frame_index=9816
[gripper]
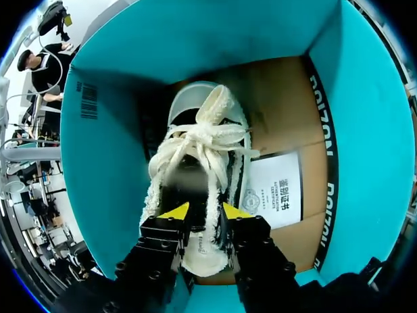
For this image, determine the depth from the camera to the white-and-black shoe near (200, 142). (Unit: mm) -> 112 mm.
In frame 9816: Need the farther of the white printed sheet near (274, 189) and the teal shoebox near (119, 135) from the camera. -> The white printed sheet.
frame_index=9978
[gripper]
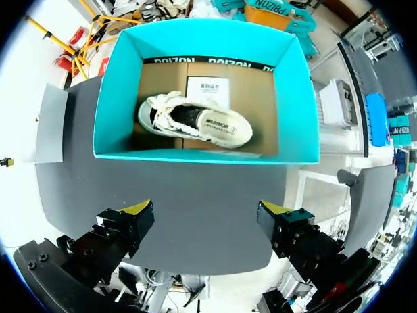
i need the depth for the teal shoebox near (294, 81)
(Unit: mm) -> 249 mm.
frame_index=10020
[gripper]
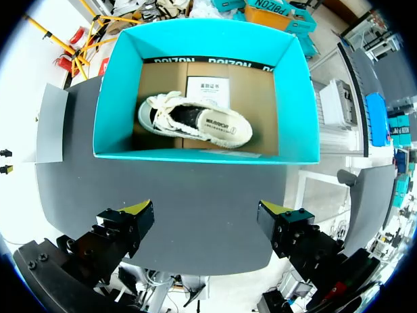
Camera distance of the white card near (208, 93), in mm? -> 343 mm.
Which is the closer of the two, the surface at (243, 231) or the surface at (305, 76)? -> The surface at (305, 76).
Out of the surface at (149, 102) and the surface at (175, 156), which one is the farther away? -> The surface at (149, 102).
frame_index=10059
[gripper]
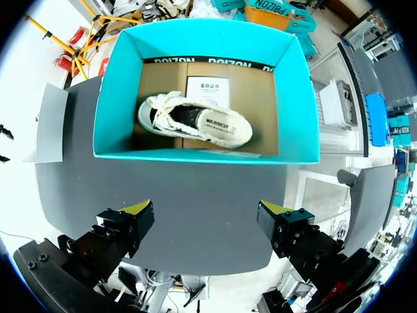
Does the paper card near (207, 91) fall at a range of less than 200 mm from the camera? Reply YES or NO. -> NO.
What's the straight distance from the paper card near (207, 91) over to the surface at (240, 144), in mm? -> 165 mm.
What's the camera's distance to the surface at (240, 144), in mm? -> 295 mm.
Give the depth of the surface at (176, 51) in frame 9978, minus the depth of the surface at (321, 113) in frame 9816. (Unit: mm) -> 142 mm.
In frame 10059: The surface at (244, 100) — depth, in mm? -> 343 mm.
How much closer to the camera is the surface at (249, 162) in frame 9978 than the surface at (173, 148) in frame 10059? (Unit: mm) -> 146 mm.
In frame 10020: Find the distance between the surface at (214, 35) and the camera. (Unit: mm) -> 235 mm.
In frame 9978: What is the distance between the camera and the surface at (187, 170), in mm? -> 347 mm.
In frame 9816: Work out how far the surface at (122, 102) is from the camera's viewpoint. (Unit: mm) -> 152 mm.
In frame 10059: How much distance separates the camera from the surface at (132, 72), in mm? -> 282 mm.
